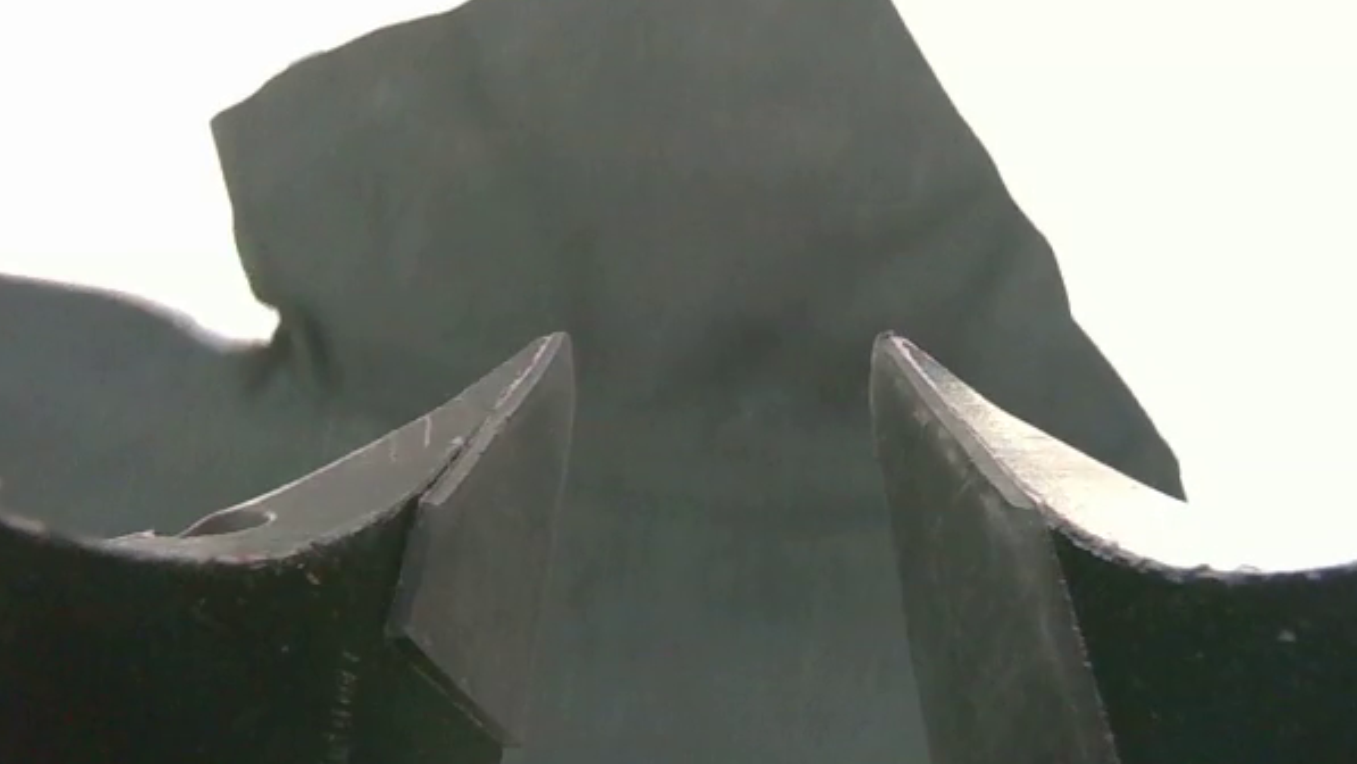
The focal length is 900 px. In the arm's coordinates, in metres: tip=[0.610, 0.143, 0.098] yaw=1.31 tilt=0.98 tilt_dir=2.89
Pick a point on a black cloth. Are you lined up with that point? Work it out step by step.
Black cloth: at (680, 148)
Where the gripper would land, going straight down: (728, 356)
Error right in the picture: about -0.012 m
Error up in the picture: about 0.052 m
Picture right, in the arm's axes = (cos(yaw), sin(yaw)) = (cos(1.31), sin(1.31)) = (0.258, 0.966)
Picture up, in the arm's axes = (-sin(yaw), cos(yaw)) = (-0.966, 0.258)
Move = error right * picture right + error up * picture up = -0.012 * (0.258, 0.966) + 0.052 * (-0.966, 0.258) = (-0.053, 0.002) m
New position = tip + move = (0.610, 0.143) + (-0.053, 0.002) = (0.557, 0.145) m
Distance to move = sqrt((-0.053)^2 + 0.002^2) = 0.053 m
Lined up (within 0.02 m)? 0.053 >= 0.02, so no
